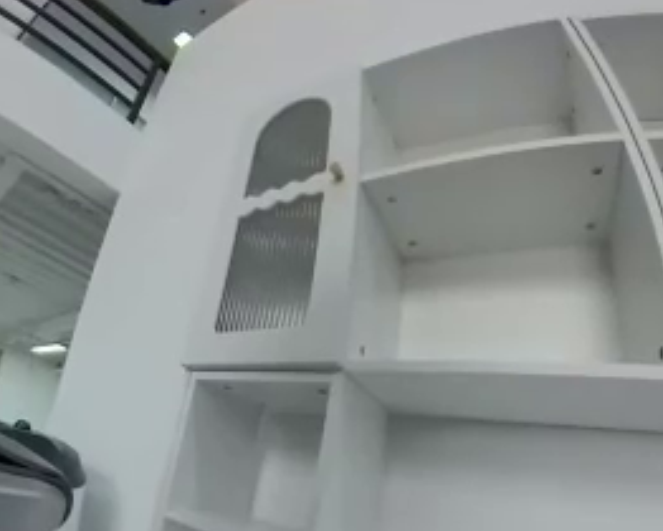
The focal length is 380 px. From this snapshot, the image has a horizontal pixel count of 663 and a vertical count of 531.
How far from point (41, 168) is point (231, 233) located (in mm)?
1652

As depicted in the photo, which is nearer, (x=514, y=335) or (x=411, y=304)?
(x=514, y=335)

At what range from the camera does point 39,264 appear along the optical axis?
9.512 ft

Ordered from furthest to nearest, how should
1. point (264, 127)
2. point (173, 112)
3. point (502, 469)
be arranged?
point (173, 112)
point (264, 127)
point (502, 469)

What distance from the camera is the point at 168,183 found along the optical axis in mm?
1615

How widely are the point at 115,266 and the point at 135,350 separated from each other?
54.6cm

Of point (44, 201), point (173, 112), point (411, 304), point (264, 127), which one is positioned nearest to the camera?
point (411, 304)

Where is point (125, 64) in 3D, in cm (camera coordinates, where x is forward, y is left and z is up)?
(240.6, 126.3, 147.4)

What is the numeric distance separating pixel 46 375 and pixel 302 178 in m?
6.419

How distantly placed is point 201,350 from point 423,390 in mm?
363

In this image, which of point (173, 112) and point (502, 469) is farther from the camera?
point (173, 112)

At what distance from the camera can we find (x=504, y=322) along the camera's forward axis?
2.329ft

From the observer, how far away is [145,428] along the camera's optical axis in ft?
3.097

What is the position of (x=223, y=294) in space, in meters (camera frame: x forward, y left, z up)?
(0.670, 0.187, -0.046)

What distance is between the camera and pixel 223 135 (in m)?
1.564

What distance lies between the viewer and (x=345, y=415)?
1.648ft

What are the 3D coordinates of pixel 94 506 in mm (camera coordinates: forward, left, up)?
(855, 711, -729)

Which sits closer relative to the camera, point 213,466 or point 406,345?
point 213,466

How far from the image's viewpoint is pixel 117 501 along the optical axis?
2.731 ft

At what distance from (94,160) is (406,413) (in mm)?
1929

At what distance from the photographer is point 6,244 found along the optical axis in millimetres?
2586

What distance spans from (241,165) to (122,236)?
107.2 centimetres

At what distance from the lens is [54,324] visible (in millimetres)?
4052
